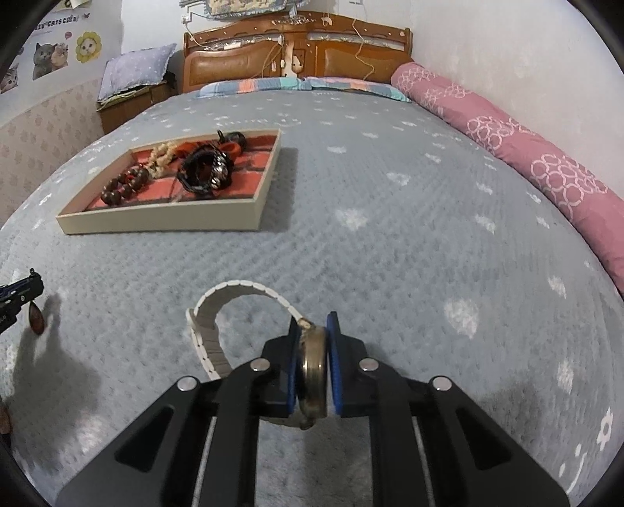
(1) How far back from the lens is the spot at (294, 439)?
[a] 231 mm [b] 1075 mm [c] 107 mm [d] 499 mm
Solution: [c] 107 mm
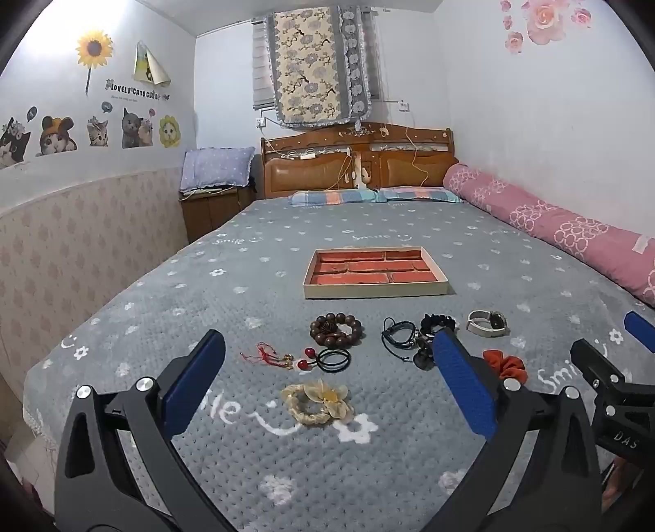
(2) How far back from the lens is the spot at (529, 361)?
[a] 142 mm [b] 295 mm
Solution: [b] 295 mm
